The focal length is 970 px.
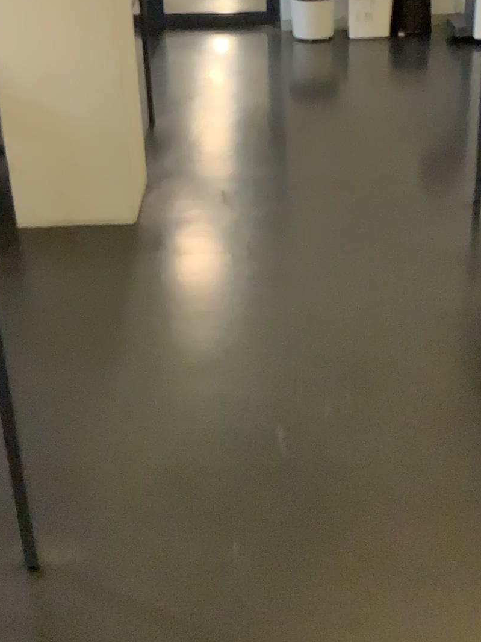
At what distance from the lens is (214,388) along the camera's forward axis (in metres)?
2.70

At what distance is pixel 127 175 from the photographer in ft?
12.2

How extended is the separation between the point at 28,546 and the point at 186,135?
9.56 feet

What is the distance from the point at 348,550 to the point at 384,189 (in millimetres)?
2173

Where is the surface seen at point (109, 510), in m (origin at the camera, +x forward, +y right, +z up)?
(2.27, -0.30, -0.43)

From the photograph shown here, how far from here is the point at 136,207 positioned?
3.85 meters

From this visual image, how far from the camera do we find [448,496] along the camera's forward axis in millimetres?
2257

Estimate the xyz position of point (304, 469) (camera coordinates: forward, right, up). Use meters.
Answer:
(2.38, 0.15, -0.36)

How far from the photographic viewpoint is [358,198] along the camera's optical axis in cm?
391

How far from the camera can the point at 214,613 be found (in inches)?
78.0

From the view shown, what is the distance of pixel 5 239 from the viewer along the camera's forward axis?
3677 millimetres

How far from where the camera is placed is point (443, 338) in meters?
2.89

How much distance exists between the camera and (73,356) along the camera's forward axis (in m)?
2.88

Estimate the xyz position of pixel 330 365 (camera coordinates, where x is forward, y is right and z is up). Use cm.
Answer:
(279, 26, -13)

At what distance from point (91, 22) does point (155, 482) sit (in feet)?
6.03
